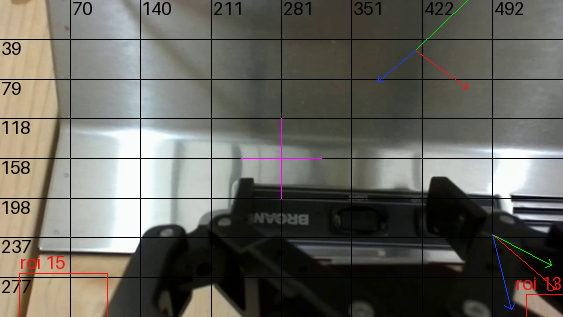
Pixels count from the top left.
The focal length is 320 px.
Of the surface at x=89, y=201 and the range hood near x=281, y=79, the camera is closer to the range hood near x=281, y=79.
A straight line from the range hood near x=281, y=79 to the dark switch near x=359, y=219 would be 0.082 m long.
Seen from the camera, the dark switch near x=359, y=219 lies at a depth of 0.170 m.
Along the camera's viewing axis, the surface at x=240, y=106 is 0.159 m out.
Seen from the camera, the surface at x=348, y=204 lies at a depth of 0.174 m.
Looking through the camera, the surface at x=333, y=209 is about 0.173 m away.
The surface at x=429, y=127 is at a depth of 0.170 m.
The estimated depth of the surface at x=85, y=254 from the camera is 0.164 m.
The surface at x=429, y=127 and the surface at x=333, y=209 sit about 0.067 m from each other.
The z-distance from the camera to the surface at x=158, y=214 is 0.168 m.
